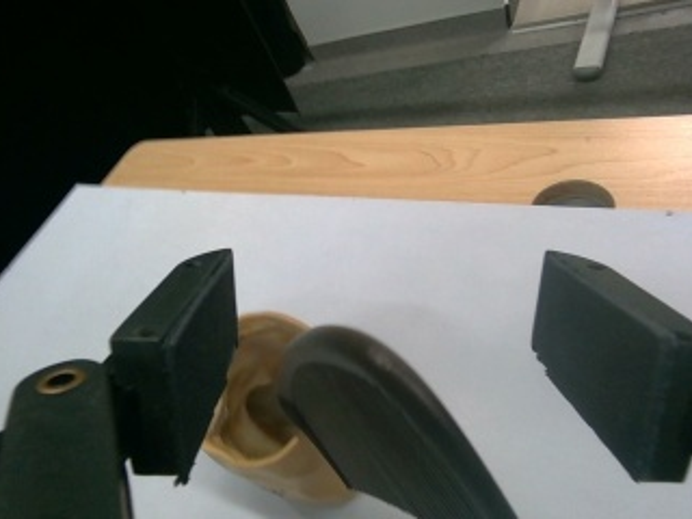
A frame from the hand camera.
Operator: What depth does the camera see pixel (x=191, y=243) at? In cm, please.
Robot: 41.0 cm
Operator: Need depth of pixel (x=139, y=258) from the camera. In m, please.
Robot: 0.427 m
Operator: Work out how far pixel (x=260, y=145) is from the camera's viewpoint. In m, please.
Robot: 0.498 m
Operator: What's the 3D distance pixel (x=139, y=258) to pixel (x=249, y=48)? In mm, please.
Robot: 1211 mm
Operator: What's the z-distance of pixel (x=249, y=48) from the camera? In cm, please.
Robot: 144.3 cm
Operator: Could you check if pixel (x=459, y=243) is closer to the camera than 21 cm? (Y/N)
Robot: N
